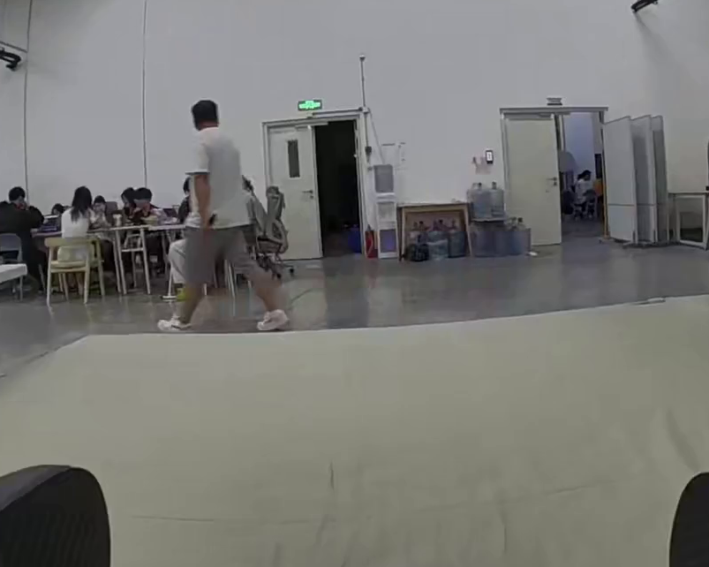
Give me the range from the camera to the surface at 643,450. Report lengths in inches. 22.7in from the camera.
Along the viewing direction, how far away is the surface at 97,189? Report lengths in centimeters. Roughly 734.1cm.
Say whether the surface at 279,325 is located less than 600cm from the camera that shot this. yes
